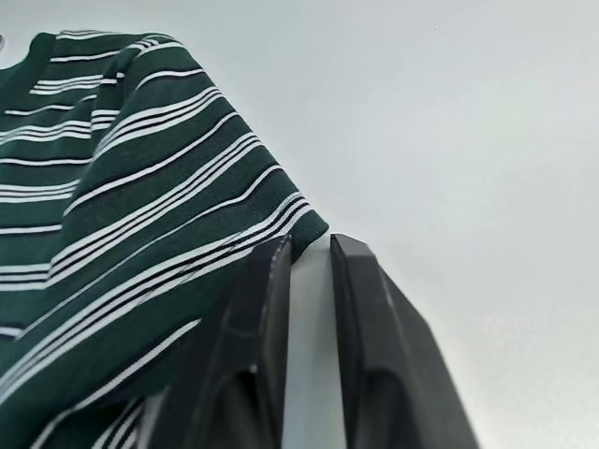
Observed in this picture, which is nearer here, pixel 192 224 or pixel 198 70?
pixel 192 224

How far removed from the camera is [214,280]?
0.093 meters

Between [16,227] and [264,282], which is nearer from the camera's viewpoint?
[264,282]

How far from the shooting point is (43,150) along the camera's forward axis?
0.140m

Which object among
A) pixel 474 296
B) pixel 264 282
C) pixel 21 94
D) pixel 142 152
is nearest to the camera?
pixel 264 282

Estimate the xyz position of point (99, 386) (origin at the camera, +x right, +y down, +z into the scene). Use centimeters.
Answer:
(-5.6, 4.1, 8.0)

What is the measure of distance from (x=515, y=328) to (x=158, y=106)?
160 mm

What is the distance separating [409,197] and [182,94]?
0.110m

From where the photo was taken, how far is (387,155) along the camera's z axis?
0.112 metres

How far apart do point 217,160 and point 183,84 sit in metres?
0.047

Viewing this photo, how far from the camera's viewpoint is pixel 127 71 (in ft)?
0.461

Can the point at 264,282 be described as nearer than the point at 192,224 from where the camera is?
Yes

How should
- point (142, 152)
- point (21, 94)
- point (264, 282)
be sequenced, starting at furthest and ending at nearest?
point (21, 94) > point (142, 152) > point (264, 282)

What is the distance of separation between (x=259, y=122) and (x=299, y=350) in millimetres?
96

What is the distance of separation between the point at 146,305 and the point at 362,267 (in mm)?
67

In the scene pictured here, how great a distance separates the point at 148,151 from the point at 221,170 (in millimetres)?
32

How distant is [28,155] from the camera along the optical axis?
5.47 inches

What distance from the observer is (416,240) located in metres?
0.098

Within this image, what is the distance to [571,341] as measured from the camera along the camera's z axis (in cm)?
8.2

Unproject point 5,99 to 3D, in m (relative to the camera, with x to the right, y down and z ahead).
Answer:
(-0.171, -0.082, 0.161)

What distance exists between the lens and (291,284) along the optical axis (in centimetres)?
9.9

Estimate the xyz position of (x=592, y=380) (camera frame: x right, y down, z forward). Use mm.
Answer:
(83, 40, 78)

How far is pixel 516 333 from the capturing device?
3.35 inches
